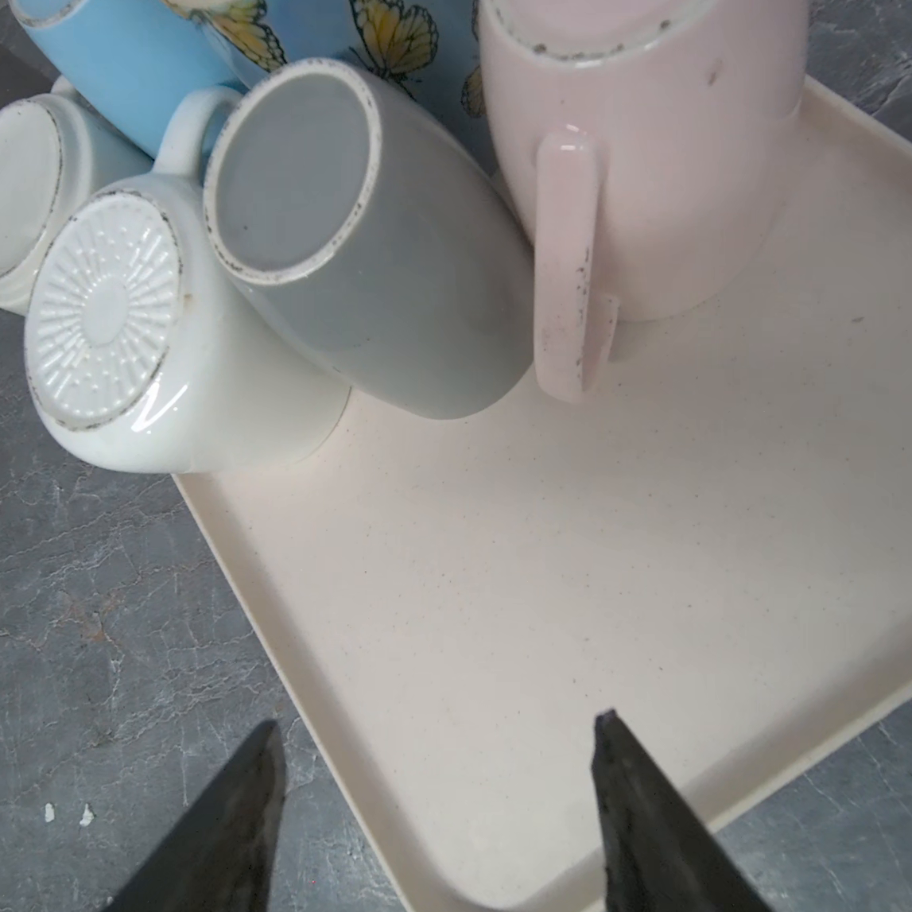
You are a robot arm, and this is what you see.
1. After rotating the frame by 180°, which direction from the tall grey mug near x=367, y=237, left or right, would you look to find the handle near x=574, y=316?
Left
2. When a scanner sweeps this picture from top to bottom, does it reach the tall grey mug near x=367, y=237 later than the light blue mug near x=134, y=58?
Yes
3. Placing cropped thumbnails of the pink mug near x=643, y=84 and the light blue mug near x=134, y=58 side by side in their original left-to-right order, which would be at the right end, the pink mug near x=643, y=84 or the light blue mug near x=134, y=58?
The pink mug
4. If the image is rotated 180 degrees, which side of the handle near x=574, y=316 does the tall grey mug near x=367, y=237 end up on: right or left?
Right
